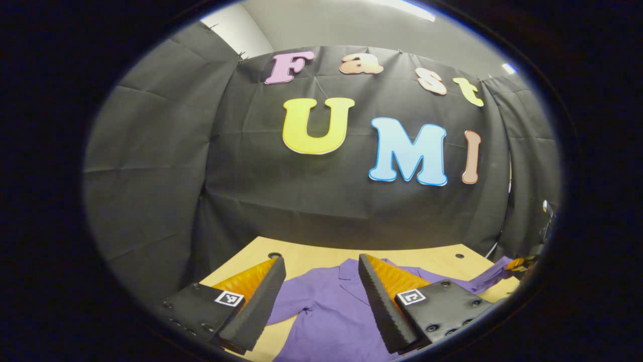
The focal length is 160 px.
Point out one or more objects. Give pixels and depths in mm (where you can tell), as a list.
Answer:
- tabletop (311, 261): 581 mm
- purple garment (331, 311)

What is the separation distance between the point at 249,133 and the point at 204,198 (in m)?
0.56

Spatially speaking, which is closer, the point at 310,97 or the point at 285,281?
the point at 285,281

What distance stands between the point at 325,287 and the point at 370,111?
83.7 cm

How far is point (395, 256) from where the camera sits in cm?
63.0

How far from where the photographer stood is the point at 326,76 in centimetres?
70.5

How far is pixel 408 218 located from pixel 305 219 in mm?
493

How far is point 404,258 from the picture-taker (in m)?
0.60

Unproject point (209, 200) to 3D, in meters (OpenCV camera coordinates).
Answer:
(-0.706, 0.112, 0.836)

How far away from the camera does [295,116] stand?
72.8 centimetres

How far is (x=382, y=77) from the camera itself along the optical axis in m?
0.64

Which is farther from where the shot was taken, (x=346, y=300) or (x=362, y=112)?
(x=362, y=112)

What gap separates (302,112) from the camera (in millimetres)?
722

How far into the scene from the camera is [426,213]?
0.63 metres

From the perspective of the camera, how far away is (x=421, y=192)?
636 mm

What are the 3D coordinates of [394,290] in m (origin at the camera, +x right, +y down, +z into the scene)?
(0.046, 0.075, 0.072)

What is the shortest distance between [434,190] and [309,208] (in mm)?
600

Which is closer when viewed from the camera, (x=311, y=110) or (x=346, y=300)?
(x=346, y=300)
